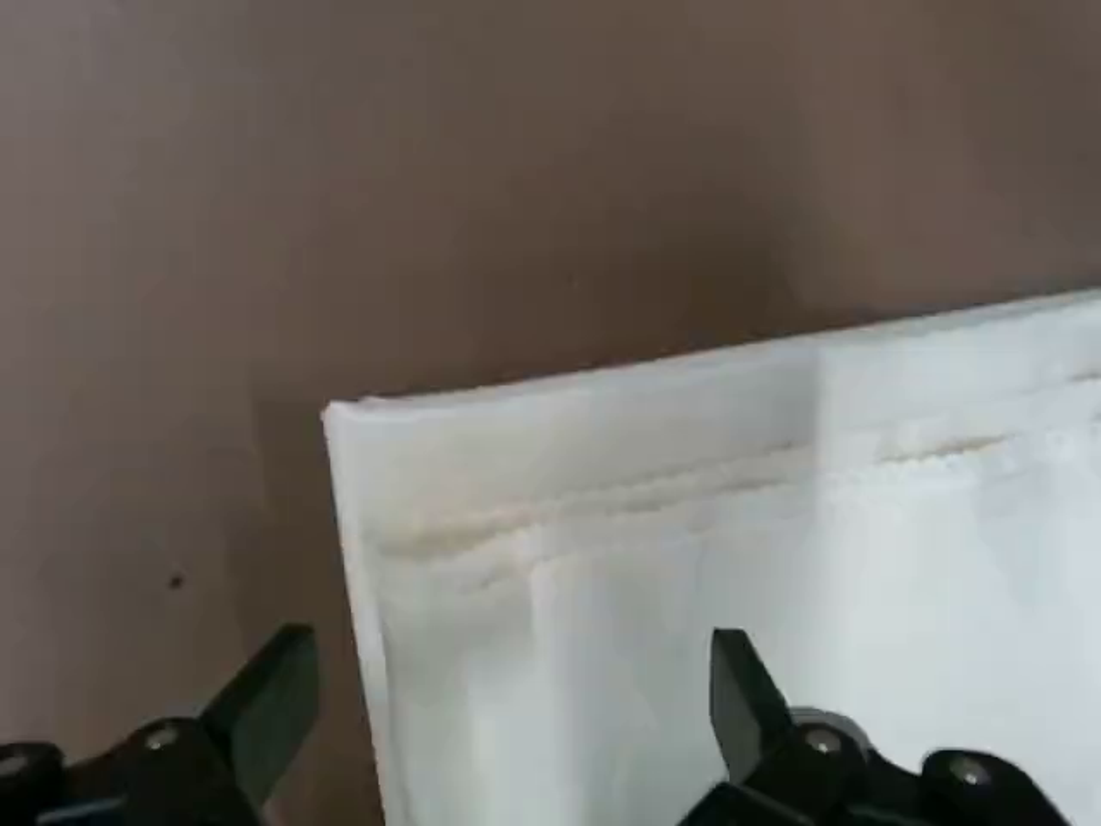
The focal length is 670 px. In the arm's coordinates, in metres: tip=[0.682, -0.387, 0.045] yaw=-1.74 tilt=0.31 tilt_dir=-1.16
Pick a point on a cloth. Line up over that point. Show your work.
Cloth: pixel (873, 498)
Where the gripper would land: (493, 604)
Offset right in the picture ≈ 0.124 m
Offset up in the picture ≈ 0.028 m
Picture right, in the arm's axes = (cos(yaw), sin(yaw)) = (cos(-1.74), sin(-1.74)) = (-0.168, -0.986)
Picture up, in the arm's axes = (-sin(yaw), cos(yaw)) = (0.986, -0.168)
Move = offset right × picture right + offset up × picture up = 0.124 × (-0.168, -0.986) + 0.028 × (0.986, -0.168) = (0.007, -0.127) m
Target = tip + move = (0.682, -0.387) + (0.007, -0.127) = (0.689, -0.514) m
Length of the move = √(0.007² + (-0.127)²) = 0.127 m
Lined up before the move (within 0.02 m)? 0.127 ≥ 0.02, so no
